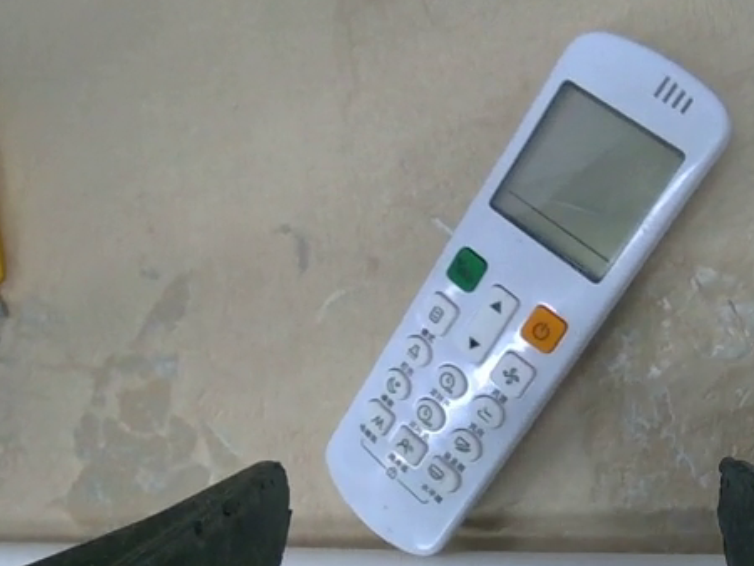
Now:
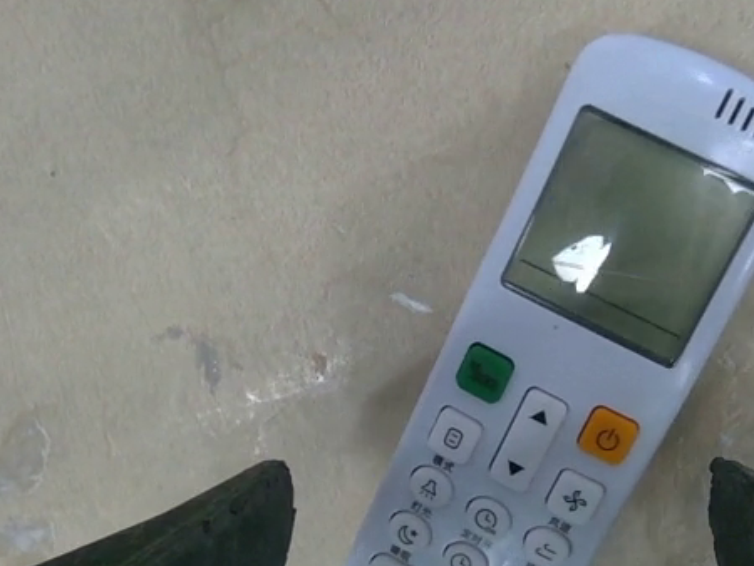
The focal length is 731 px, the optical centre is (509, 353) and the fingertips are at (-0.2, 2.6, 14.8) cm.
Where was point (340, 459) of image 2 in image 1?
[373, 339]
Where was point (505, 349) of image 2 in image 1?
[483, 253]
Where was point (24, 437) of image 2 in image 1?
[177, 292]
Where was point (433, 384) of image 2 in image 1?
[432, 275]
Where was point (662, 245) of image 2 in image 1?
[605, 188]
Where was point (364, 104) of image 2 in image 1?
[437, 78]
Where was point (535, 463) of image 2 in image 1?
[488, 342]
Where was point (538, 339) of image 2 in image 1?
[507, 248]
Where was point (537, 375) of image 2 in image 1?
[501, 276]
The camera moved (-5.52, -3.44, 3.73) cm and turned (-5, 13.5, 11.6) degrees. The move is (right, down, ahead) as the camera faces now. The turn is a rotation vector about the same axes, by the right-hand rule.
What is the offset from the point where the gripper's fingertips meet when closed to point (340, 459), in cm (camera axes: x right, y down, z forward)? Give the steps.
In image 1: (373, 339)
Lens distortion: small
Without the rotation = (373, 339) rotated by (5, -13.5, -11.6) degrees = (176, 320)
Shift in x = 176 - 340 = -164 px
Pixels from centre = 176 - 509 = -333 px
Depth = (focal length × move right - pixels from centre × move ahead) / shift = (731 × (-5.52) - (-333) × 3.73) / (-164) = (-4035.12 - (-1242.09)) / (-164) = -2793.03 / (-164) = 17.0 cm
Right of the camera = (x - centre x) × depth / focal length = (340 - 509) × 17.0 / 731 = -3.9 cm
Down from the camera = (y - centre y) × depth / focal length = (459 - 353) × 17.0 / 731 = 2.5 cm
Offset = (right, down, depth) - fingertips = (-3.9, 2.5, 17.0) - (-0.2, 2.6, 14.8) = (-3.7, -0.1, 2.2) cm
Between the fingers? no
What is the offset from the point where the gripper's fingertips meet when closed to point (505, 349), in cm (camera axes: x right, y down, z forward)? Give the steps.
In image 1: (483, 253)
Lens distortion: small
Without the rotation = (483, 253) rotated by (5, -13.5, -11.6) degrees = (277, 208)
Shift in x = 277 - 505 = -228 px
Pixels from centre = 277 - 509 = -232 px
Depth = (focal length × move right - pixels from centre × move ahead) / shift = (731 × (-5.52) - (-232) × 3.73) / (-228) = (-4035.12 - (-865.36)) / (-228) = -3169.76 / (-228) = 13.9 cm
Right of the camera = (x - centre x) × depth / focal length = (505 - 509) × 13.9 / 731 = -0.1 cm
Down from the camera = (y - centre y) × depth / focal length = (349 - 353) × 13.9 / 731 = -0.1 cm
Offset = (right, down, depth) - fingertips = (-0.1, -0.1, 13.9) - (-0.2, 2.6, 14.8) = (0.1, -2.7, -0.9) cm
Between the fingers? no
